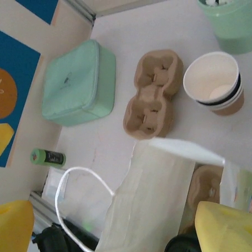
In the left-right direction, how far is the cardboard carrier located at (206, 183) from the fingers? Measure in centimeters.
Right by 18.5 centimeters
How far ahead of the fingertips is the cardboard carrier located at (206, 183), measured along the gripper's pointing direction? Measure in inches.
10.7 inches
